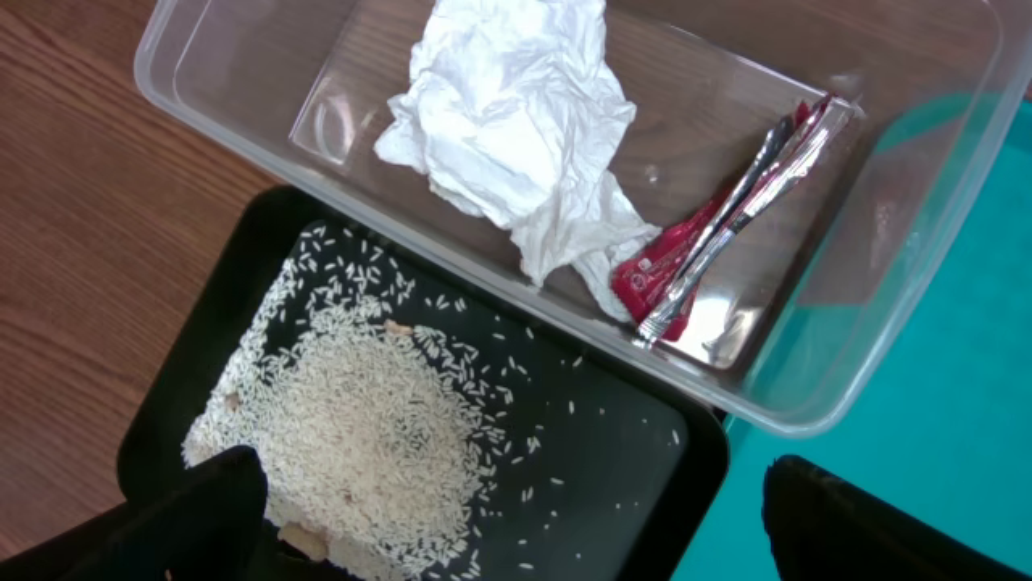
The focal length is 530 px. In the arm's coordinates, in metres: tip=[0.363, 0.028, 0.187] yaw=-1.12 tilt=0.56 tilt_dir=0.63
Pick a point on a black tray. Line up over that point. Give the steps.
Black tray: at (647, 452)
Going straight down, the gripper lands at: (556, 388)
Gap right in the image ≈ 0.049 m
Gap up in the image ≈ -0.032 m
Image right, in the arm's axes = (cos(yaw), sin(yaw)) = (cos(-1.12), sin(-1.12)) = (0.436, -0.900)
Image up, in the arm's axes = (-sin(yaw), cos(yaw)) = (0.900, 0.436)
Move = gap right × image right + gap up × image up = 0.049 × (0.436, -0.900) + (-0.032) × (0.900, 0.436) = (-0.007, -0.058) m
Target = tip + move = (0.363, 0.028) + (-0.007, -0.058) = (0.356, -0.030) m
Distance to move = √((-0.007)² + (-0.058)²) = 0.058 m
Lined up to begin with (within 0.02 m)? 0.058 ≥ 0.02, so no
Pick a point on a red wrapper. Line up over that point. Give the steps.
Red wrapper: at (708, 242)
Going straight down, the gripper lands at: (556, 388)
Gap right in the image ≈ 0.072 m
Gap up in the image ≈ 0.072 m
Image right, in the arm's axes = (cos(yaw), sin(yaw)) = (cos(-1.12), sin(-1.12)) = (0.436, -0.900)
Image up, in the arm's axes = (-sin(yaw), cos(yaw)) = (0.900, 0.436)
Move = gap right × image right + gap up × image up = 0.072 × (0.436, -0.900) + 0.072 × (0.900, 0.436) = (0.096, -0.033) m
Target = tip + move = (0.363, 0.028) + (0.096, -0.033) = (0.459, -0.005) m
Distance to move = √(0.096² + (-0.033)²) = 0.102 m
Lined up to begin with (within 0.02 m)? 0.102 ≥ 0.02, so no
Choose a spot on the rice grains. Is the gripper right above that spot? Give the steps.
Rice grains: at (371, 422)
Going straight down, the gripper lands at: (556, 388)
Gap right in the image ≈ -0.104 m
Gap up in the image ≈ -0.021 m
Image right, in the arm's axes = (cos(yaw), sin(yaw)) = (cos(-1.12), sin(-1.12)) = (0.436, -0.900)
Image up, in the arm's axes = (-sin(yaw), cos(yaw)) = (0.900, 0.436)
Move = gap right × image right + gap up × image up = -0.104 × (0.436, -0.900) + (-0.021) × (0.900, 0.436) = (-0.064, 0.084) m
Target = tip + move = (0.363, 0.028) + (-0.064, 0.084) = (0.299, 0.112) m
Distance to move = √((-0.064)² + 0.084²) = 0.106 m
Lined up (within 0.02 m)? 0.106 ≥ 0.02, so no
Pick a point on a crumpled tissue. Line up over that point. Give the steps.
Crumpled tissue: at (516, 131)
Going straight down, the gripper lands at: (556, 388)
Gap right in the image ≈ -0.019 m
Gap up in the image ≈ 0.131 m
Image right, in the arm's axes = (cos(yaw), sin(yaw)) = (cos(-1.12), sin(-1.12)) = (0.436, -0.900)
Image up, in the arm's axes = (-sin(yaw), cos(yaw)) = (0.900, 0.436)
Move = gap right × image right + gap up × image up = -0.019 × (0.436, -0.900) + 0.131 × (0.900, 0.436) = (0.110, 0.074) m
Target = tip + move = (0.363, 0.028) + (0.110, 0.074) = (0.473, 0.102) m
Distance to move = √(0.110² + 0.074²) = 0.133 m
Lined up to begin with (within 0.02 m)? 0.133 ≥ 0.02, so no
